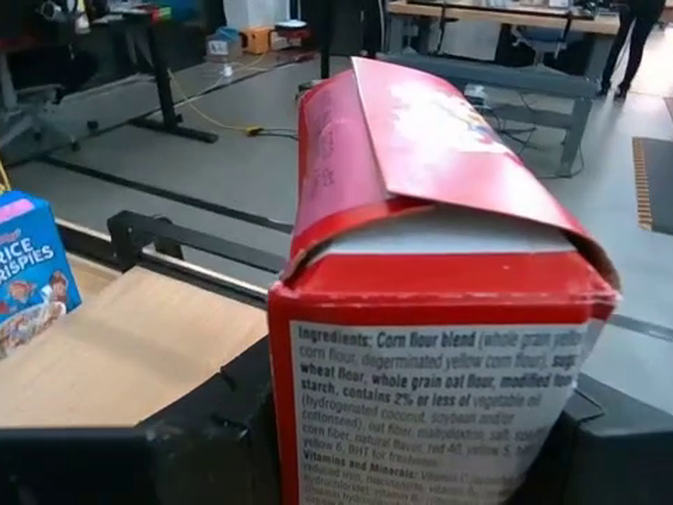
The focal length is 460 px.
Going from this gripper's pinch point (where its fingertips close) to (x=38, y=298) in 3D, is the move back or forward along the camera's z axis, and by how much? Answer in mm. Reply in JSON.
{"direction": "forward", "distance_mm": 270}

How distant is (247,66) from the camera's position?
4638 mm

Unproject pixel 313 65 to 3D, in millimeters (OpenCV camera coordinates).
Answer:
(-246, -2004, 4866)

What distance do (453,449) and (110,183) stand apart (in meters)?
2.882

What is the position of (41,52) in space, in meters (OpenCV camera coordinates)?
(-1.714, -1.159, 2.645)

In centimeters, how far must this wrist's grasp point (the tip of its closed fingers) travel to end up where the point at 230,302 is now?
13.6

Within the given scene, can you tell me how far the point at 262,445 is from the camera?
0.211 ft

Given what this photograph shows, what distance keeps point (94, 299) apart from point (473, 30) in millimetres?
3494

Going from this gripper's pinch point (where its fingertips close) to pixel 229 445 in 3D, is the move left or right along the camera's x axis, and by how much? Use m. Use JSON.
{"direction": "left", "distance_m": 0.025}

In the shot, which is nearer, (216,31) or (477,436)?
(477,436)

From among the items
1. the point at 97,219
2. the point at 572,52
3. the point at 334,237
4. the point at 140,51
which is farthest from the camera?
the point at 140,51

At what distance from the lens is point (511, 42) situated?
308.2 centimetres

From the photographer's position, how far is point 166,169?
107.72 inches

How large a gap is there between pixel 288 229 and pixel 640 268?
160.6 centimetres

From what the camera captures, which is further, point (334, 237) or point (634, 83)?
point (634, 83)

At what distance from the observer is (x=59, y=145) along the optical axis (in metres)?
2.939

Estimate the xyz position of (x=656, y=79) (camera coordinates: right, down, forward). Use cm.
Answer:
(321.0, -173.5, 445.2)

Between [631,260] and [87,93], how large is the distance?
3675 millimetres

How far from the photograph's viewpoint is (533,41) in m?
2.896

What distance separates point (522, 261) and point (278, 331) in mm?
33

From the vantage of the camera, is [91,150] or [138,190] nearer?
[138,190]

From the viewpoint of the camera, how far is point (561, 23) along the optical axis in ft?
7.577

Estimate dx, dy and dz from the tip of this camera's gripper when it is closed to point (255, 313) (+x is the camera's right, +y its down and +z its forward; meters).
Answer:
(-0.051, 0.011, 0.112)

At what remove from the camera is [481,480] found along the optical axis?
6.7cm

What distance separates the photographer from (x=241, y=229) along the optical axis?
2.188 m

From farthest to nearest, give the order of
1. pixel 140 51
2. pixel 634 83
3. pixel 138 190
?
pixel 634 83 > pixel 140 51 > pixel 138 190

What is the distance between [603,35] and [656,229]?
3.669 feet
